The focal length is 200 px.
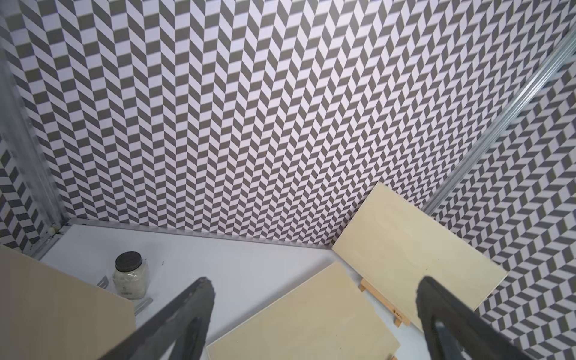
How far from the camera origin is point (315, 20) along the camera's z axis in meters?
0.430

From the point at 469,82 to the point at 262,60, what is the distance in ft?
1.957

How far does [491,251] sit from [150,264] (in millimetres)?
1099

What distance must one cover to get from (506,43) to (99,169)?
3.712 feet

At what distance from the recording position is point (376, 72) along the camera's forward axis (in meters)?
0.517

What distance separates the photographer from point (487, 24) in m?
0.509

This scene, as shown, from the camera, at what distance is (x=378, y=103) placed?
0.567 m

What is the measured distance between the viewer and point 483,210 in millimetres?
729

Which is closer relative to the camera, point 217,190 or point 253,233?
point 217,190

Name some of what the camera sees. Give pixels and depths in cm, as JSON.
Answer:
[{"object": "jar", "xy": [130, 276], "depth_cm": 44.5}]

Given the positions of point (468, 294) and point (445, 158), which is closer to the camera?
point (468, 294)

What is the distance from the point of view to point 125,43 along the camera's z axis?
1.318ft

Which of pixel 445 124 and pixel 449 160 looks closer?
pixel 445 124

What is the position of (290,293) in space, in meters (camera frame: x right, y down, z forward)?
(-0.027, 0.324, 0.654)

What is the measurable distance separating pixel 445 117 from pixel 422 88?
5.88 inches

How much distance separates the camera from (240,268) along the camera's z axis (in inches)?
26.43

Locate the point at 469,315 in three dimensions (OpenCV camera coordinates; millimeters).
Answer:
(59, 41, 69)

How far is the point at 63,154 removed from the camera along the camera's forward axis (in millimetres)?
489
